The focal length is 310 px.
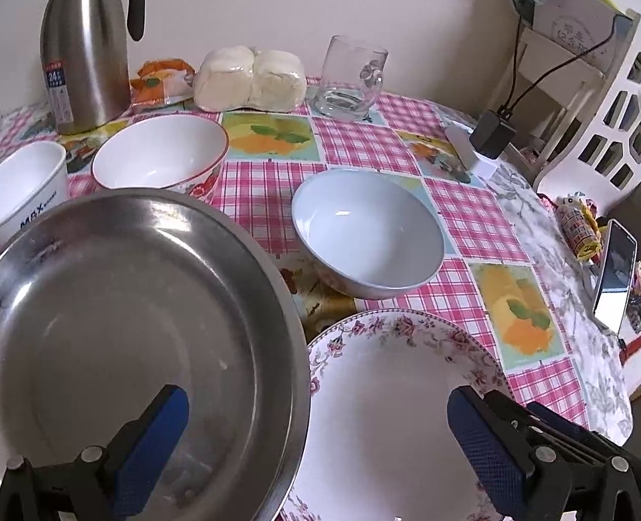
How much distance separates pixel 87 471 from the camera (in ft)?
0.156

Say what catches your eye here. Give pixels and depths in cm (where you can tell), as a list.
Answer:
- steel thermos [83, 41]
- white cup [18, 188]
- pale bowl [368, 234]: 25.7 cm
- large steel plate [114, 357]: 14.6 cm
- charger [493, 132]: 37.4 cm
- floral-rimmed white plate [398, 432]: 17.6 cm

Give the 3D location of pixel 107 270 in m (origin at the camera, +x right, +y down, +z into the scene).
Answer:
(-0.133, 0.002, 0.163)

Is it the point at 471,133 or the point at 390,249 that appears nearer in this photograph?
the point at 390,249

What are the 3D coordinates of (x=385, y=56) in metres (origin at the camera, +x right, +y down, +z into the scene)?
(0.088, -0.280, 0.351)

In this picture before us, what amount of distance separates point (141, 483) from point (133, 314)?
124 mm

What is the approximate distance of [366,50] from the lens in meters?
0.335

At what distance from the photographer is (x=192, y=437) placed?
13.1 cm

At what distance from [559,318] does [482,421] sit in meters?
0.317

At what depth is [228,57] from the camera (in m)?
0.336

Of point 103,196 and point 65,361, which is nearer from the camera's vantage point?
point 65,361

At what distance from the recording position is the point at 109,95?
30.8 centimetres

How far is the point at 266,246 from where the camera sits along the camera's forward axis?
0.250m

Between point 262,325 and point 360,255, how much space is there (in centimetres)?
11.8

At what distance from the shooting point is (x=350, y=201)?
0.253 meters

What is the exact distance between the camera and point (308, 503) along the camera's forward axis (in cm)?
13.3

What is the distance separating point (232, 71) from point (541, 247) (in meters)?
0.464

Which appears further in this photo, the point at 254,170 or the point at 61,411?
the point at 254,170
